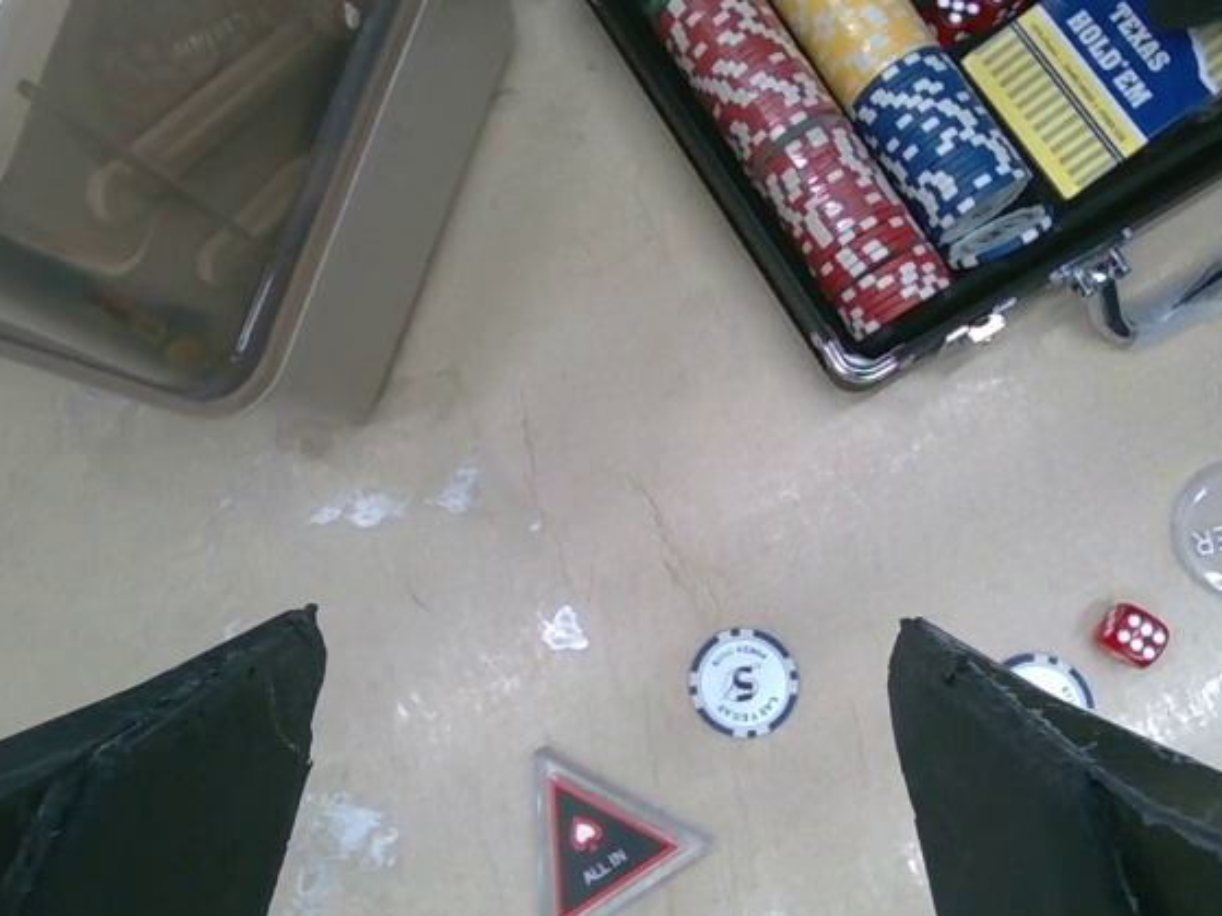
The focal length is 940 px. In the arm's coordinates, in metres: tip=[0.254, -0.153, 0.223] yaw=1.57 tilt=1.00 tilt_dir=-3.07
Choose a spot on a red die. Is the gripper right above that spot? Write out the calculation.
Red die: pixel (1129, 635)
Going straight down, the gripper lands at: (692, 632)
Gap right in the picture ≈ 0.154 m
Gap up in the picture ≈ -0.002 m
Picture right, in the arm's axes = (cos(yaw), sin(yaw)) = (cos(1.57), sin(1.57)) = (0.001, 1.000)
Picture up, in the arm's axes = (-sin(yaw), cos(yaw)) = (-1.000, 0.001)
Move = gap right * picture right + gap up * picture up = 0.154 * (0.001, 1.000) + (-0.002) * (-1.000, 0.001) = (0.002, 0.154) m
Goal = tip + move = (0.254, -0.153) + (0.002, 0.154) = (0.256, 0.001) m
Distance to move = sqrt(0.002^2 + 0.154^2) = 0.154 m
Lined up (within 0.02 m)? 0.154 >= 0.02, so no
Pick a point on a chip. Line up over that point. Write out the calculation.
Chip: pixel (742, 674)
Going straight down, the gripper lands at: (692, 632)
Gap right in the picture ≈ 0.018 m
Gap up in the picture ≈ -0.016 m
Picture right, in the arm's axes = (cos(yaw), sin(yaw)) = (cos(1.57), sin(1.57)) = (0.001, 1.000)
Picture up, in the arm's axes = (-sin(yaw), cos(yaw)) = (-1.000, 0.001)
Move = gap right * picture right + gap up * picture up = 0.018 * (0.001, 1.000) + (-0.016) * (-1.000, 0.001) = (0.016, 0.018) m
Goal = tip + move = (0.254, -0.153) + (0.016, 0.018) = (0.270, -0.135) m
Distance to move = sqrt(0.016^2 + 0.018^2) = 0.024 m
Already lined up (within 0.02 m)? 0.024 >= 0.02, so no
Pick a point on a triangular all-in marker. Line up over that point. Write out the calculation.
Triangular all-in marker: pixel (613, 844)
Going straight down, the gripper lands at: (692, 632)
Gap right in the picture ≈ -0.029 m
Gap up in the picture ≈ -0.077 m
Picture right, in the arm's axes = (cos(yaw), sin(yaw)) = (cos(1.57), sin(1.57)) = (0.001, 1.000)
Picture up, in the arm's axes = (-sin(yaw), cos(yaw)) = (-1.000, 0.001)
Move = gap right * picture right + gap up * picture up = -0.029 * (0.001, 1.000) + (-0.077) * (-1.000, 0.001) = (0.077, -0.029) m
Goal = tip + move = (0.254, -0.153) + (0.077, -0.029) = (0.331, -0.182) m
Distance to move = sqrt(0.077^2 + (-0.029)^2) = 0.082 m
Already lined up (within 0.02 m)? 0.082 >= 0.02, so no
